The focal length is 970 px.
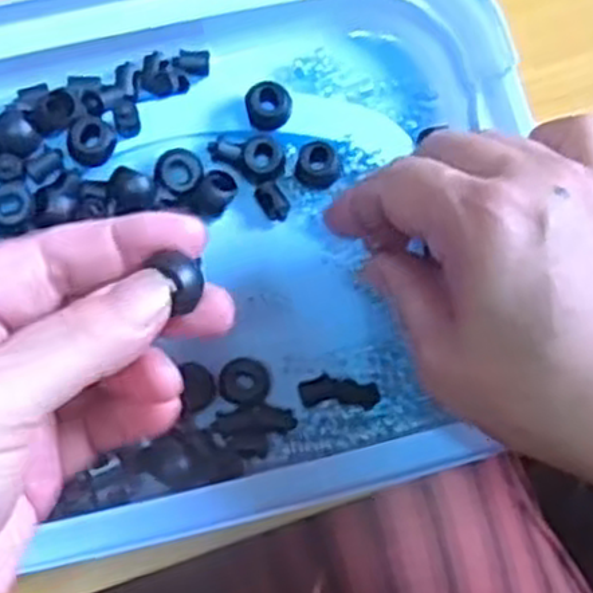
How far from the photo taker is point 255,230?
1.215 ft

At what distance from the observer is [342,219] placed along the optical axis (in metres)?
0.34

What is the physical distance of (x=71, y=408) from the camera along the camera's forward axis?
28.7 cm

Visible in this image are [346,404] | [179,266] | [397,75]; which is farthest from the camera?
[397,75]

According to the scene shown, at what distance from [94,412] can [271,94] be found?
5.77 inches

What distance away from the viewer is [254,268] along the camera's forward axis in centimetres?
36.6

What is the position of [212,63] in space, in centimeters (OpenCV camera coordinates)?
(-3.3, -9.2, 39.2)

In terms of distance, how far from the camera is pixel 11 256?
0.26 m

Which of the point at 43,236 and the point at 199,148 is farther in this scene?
the point at 199,148

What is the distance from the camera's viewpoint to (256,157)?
14.69 inches

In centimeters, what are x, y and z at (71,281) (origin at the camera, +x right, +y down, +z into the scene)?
(-6.1, -0.4, 26.5)

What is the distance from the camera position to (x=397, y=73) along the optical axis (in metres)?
0.40

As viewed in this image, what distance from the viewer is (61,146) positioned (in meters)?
0.36

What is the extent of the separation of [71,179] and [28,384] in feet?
0.49

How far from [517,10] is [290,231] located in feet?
0.49

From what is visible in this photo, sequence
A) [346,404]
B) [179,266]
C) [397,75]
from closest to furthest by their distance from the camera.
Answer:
[179,266] → [346,404] → [397,75]

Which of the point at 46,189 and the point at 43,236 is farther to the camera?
the point at 46,189

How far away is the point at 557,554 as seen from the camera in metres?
0.44

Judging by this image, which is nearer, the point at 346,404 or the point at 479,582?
the point at 346,404

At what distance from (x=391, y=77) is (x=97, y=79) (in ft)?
0.38

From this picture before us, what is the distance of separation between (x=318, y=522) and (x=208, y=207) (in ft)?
0.48

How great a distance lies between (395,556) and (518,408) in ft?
0.51

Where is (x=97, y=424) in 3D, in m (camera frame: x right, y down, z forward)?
(-0.060, 0.039, 0.289)
